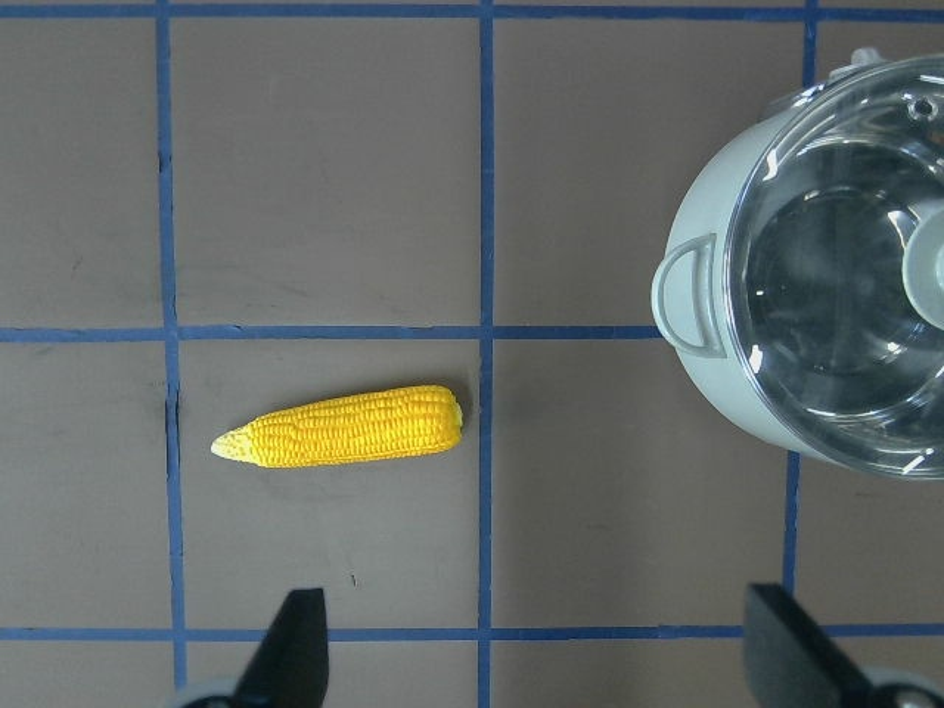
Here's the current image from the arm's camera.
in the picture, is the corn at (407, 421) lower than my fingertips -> No.
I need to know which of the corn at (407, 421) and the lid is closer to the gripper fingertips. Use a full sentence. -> Of the corn and the lid, the one the claw is nearest to is the corn.
